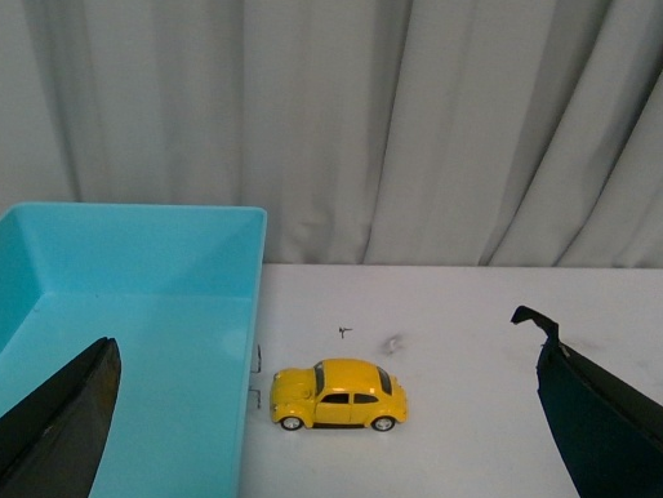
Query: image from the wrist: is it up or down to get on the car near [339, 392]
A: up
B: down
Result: B: down
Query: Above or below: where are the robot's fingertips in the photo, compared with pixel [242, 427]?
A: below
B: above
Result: B: above
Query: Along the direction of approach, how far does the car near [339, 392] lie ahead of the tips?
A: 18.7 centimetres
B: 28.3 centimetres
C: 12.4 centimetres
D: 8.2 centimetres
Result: A: 18.7 centimetres
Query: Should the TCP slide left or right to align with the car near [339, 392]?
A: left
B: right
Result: B: right
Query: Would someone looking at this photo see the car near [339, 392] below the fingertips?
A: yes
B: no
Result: A: yes
